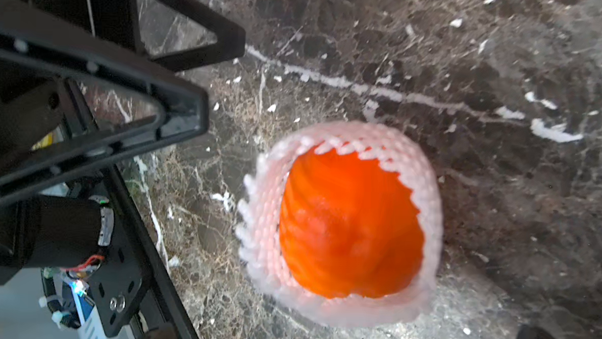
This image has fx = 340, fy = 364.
The orange at <351, 237> measures 60 millimetres across.
